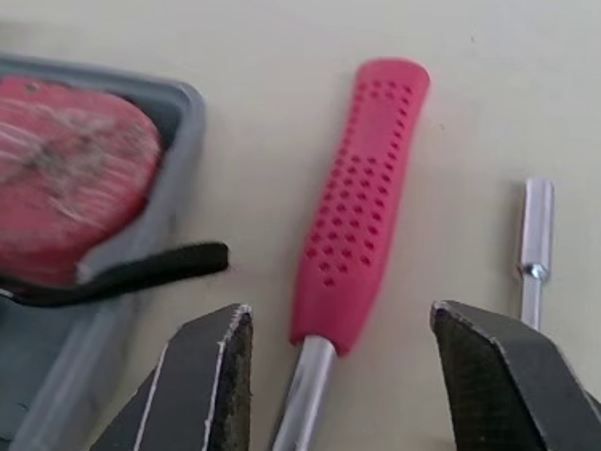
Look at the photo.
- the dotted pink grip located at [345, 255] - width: 2.1 centimetres
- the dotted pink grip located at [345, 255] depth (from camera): 15.6 centimetres
